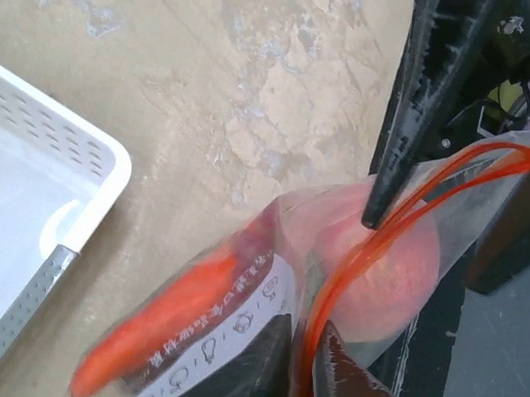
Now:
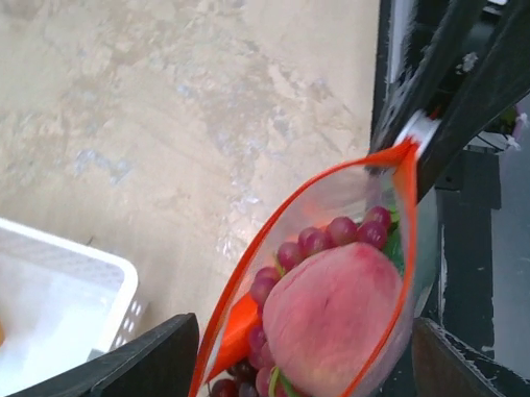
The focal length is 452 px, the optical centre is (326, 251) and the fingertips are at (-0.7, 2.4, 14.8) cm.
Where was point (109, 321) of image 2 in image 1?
[85, 215]
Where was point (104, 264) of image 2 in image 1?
[88, 139]
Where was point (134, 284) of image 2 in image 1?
[125, 176]
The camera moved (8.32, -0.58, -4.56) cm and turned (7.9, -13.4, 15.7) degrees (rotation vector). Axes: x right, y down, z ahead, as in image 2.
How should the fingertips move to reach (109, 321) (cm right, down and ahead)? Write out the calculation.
Same point in image 1: (85, 215)
Lens distortion: small
Corrected for the turn = (85, 215) rotated by (-7.9, 13.4, -15.7) degrees = (213, 325)
Shift in x = 213 - 109 = 104 px
Pixels from centre = 213 - 326 = -113 px
Depth = (focal length * move right - pixels from centre * move ahead) / shift = (452 * 8.32 - (-113) * (-4.56)) / 104 = (3760.64 - 515.28) / 104 = 3245.36 / 104 = 31.2 cm
Right of the camera = (x - centre x) * depth / focal length = (109 - 326) * 31.2 / 452 = -15.0 cm
Down from the camera = (y - centre y) * depth / focal length = (321 - 251) * 31.2 / 452 = 4.8 cm
From the fingertips = (right, down, depth) - fingertips = (-15.0, 4.8, 31.2) - (-0.7, 2.4, 14.8) = (-14.3, 2.4, 16.4) cm
Between the fingers? no
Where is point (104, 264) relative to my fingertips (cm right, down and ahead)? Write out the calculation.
Same point in image 1: (88, 139)
Lens distortion: small
Corrected for the turn = (88, 139) rotated by (-7.9, 13.4, -15.7) degrees = (201, 257)
Shift in x = 201 - 104 = 97 px
Pixels from centre = 201 - 326 = -125 px
Depth = (focal length * move right - pixels from centre * move ahead) / shift = (452 * 8.32 - (-125) * (-4.56)) / 97 = (3760.64 - 570) / 97 = 3190.64 / 97 = 32.9 cm
Right of the camera = (x - centre x) * depth / focal length = (104 - 326) * 32.9 / 452 = -16.2 cm
Down from the camera = (y - centre y) * depth / focal length = (264 - 251) * 32.9 / 452 = 0.9 cm
From the fingertips = (right, down, depth) - fingertips = (-16.2, 0.9, 32.9) - (-0.7, 2.4, 14.8) = (-15.5, -1.5, 18.1) cm
Between the fingers? no
